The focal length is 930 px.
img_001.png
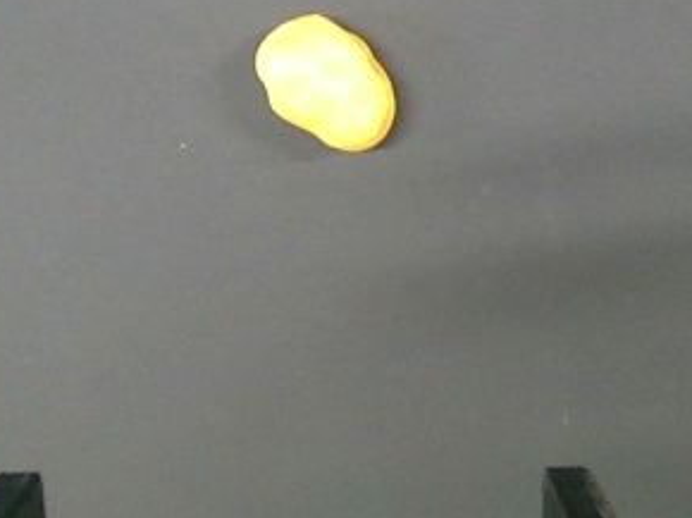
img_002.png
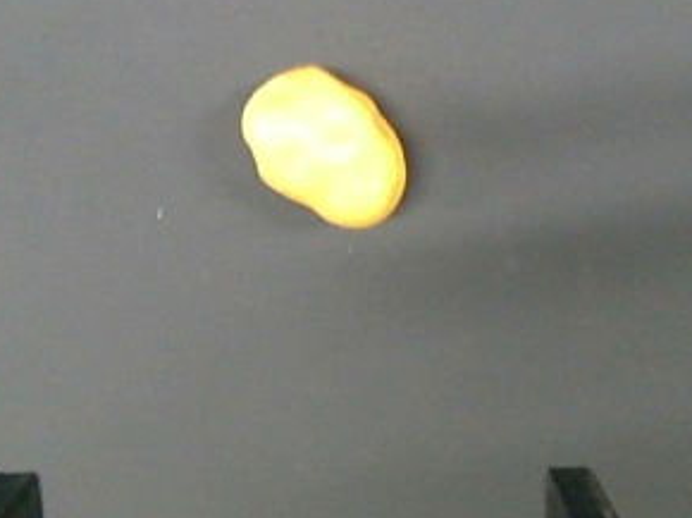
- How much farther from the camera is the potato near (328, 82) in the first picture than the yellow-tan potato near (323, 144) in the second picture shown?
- 8.7 centimetres
